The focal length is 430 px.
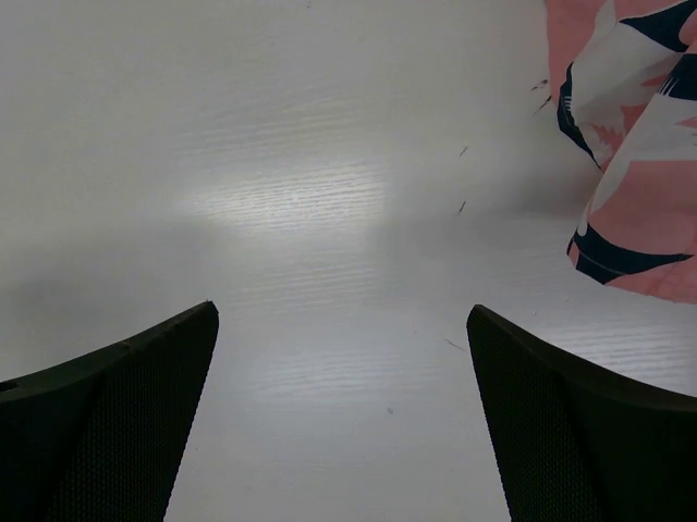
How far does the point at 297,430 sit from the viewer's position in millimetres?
341

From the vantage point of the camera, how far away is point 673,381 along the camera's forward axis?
279 mm

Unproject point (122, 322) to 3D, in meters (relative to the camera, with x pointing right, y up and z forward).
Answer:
(-0.196, -0.054, 0.352)

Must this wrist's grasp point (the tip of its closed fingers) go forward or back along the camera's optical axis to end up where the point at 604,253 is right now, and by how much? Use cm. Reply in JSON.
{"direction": "forward", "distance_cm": 5.9}

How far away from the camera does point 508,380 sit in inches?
4.31

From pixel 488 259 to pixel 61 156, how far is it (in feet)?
1.097

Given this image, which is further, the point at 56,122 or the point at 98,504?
the point at 56,122

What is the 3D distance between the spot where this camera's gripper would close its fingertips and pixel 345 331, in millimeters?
171

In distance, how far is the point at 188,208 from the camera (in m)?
0.320

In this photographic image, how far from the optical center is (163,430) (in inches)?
4.32

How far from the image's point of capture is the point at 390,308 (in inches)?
12.07

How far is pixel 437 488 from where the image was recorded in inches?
12.92

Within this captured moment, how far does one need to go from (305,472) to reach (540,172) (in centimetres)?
29.1

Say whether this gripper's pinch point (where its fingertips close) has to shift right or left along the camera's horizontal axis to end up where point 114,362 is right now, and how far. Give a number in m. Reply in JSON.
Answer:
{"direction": "left", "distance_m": 0.047}

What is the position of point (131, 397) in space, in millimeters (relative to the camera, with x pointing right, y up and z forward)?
(-50, -31, 94)

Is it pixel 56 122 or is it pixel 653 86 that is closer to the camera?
pixel 653 86

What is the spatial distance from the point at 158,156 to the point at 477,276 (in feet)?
0.814

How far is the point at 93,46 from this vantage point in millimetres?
310

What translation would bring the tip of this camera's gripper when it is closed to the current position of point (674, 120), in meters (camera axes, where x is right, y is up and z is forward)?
(0.132, 0.074, 0.019)

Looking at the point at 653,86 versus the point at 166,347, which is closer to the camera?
the point at 166,347

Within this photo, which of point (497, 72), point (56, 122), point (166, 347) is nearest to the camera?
point (166, 347)

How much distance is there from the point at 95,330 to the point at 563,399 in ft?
1.262

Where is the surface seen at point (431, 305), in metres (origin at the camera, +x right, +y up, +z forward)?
(0.052, -0.033, 0.300)

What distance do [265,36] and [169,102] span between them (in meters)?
0.086

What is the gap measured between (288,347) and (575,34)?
28.0 centimetres

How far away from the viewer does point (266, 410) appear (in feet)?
1.126

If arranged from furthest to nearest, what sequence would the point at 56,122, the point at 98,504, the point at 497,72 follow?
the point at 56,122 > the point at 497,72 > the point at 98,504
